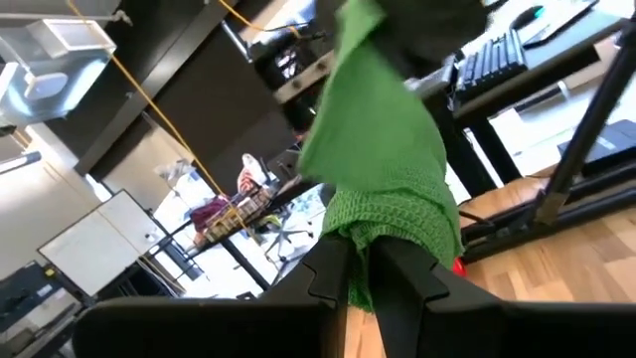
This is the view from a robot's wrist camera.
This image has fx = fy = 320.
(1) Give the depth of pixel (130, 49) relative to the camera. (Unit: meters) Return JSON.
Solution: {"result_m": 3.533}
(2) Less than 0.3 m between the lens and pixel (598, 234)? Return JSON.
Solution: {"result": false}
